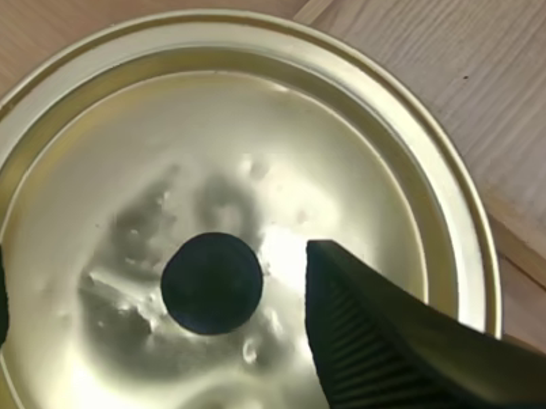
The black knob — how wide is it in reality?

3 cm

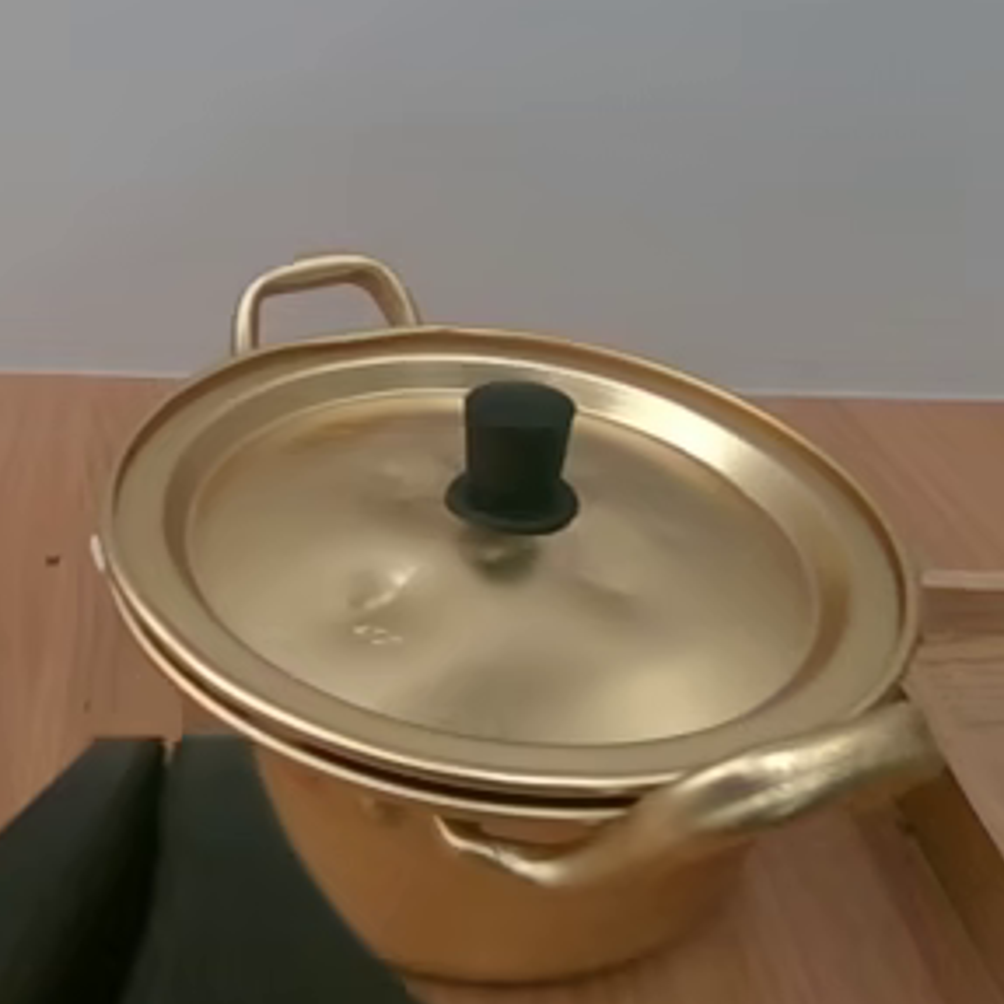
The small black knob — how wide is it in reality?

2 cm

